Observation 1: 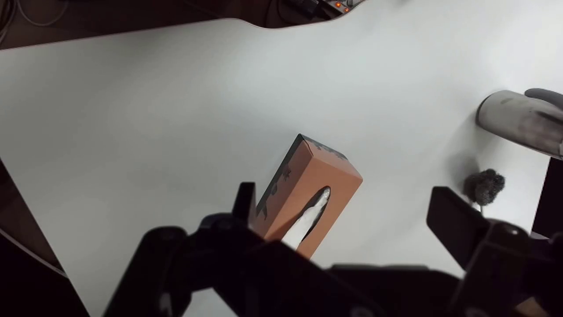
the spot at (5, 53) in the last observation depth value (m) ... 0.527
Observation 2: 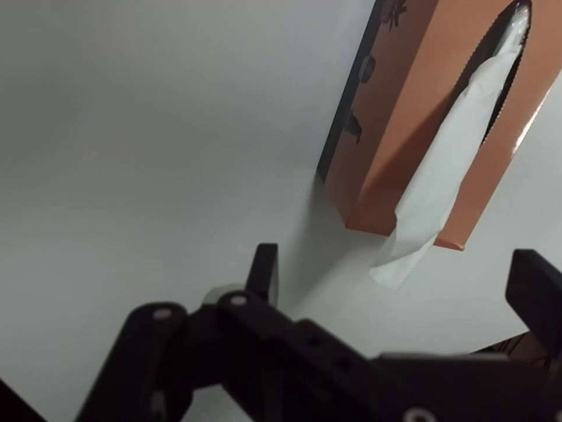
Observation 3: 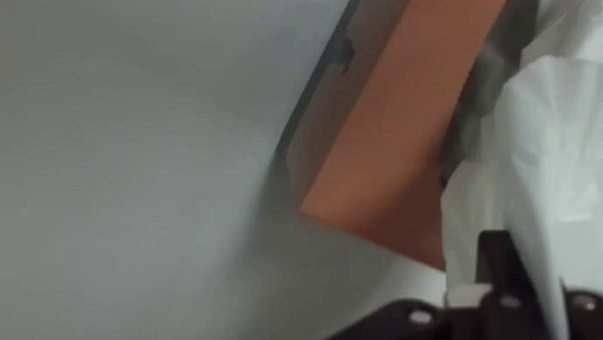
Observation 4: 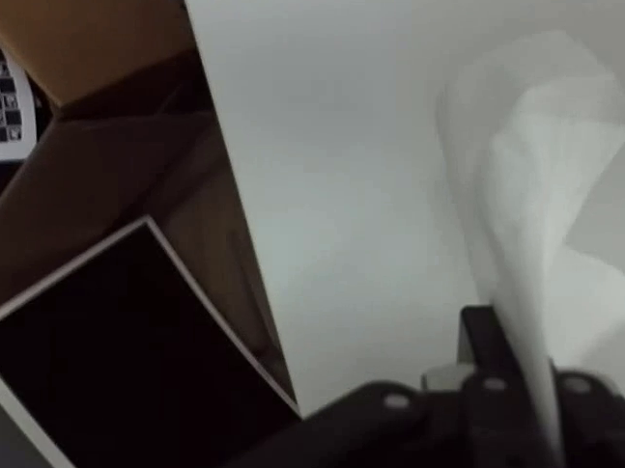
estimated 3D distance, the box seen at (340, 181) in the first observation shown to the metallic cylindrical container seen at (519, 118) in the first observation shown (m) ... 0.379
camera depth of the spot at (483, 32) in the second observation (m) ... 0.282
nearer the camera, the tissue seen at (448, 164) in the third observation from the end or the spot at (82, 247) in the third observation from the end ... tissue seen at (448, 164) in the third observation from the end
